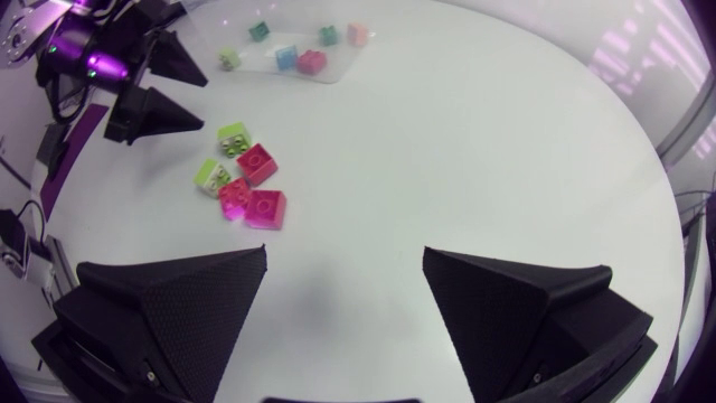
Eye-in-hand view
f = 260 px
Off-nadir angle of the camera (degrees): 25
